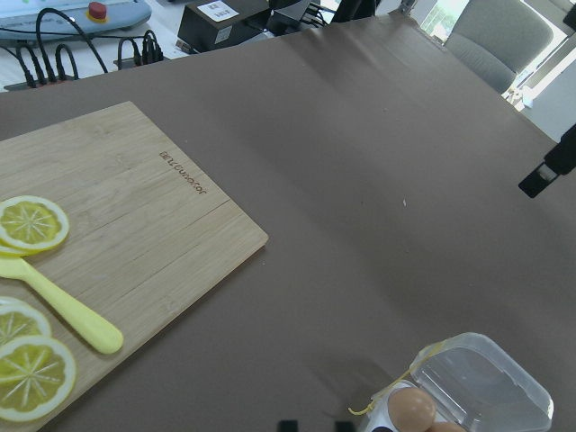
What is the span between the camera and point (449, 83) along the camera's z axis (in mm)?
1046

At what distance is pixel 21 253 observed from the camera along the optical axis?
339 millimetres

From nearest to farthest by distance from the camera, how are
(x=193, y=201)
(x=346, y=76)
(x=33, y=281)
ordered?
(x=33, y=281) → (x=193, y=201) → (x=346, y=76)

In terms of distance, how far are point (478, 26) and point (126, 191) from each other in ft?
7.267

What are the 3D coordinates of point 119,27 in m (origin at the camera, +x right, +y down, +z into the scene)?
(-0.297, -0.335, 0.732)

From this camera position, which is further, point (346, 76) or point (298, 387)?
point (346, 76)

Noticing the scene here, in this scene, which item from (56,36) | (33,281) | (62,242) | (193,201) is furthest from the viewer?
(56,36)

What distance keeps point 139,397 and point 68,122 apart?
29.4cm

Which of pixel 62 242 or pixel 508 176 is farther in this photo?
pixel 508 176

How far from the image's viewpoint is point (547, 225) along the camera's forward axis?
827 millimetres

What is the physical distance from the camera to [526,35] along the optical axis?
205.8 centimetres

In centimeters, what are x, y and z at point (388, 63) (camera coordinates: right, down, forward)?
(22.7, -35.2, 95.1)

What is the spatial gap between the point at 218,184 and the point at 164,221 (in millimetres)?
106

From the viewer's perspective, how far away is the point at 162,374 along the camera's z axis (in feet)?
1.174

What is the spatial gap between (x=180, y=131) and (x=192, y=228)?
161 mm

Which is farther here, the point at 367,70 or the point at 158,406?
the point at 367,70

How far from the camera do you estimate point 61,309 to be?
1.088ft

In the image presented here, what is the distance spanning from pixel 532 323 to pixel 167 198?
0.551m

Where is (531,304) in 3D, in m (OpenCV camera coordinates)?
(0.377, 0.134, 0.649)

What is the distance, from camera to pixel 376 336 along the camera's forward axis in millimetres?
484

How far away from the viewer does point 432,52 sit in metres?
1.118

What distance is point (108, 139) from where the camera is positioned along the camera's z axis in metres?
0.458

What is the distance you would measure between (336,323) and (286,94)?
39.7 centimetres
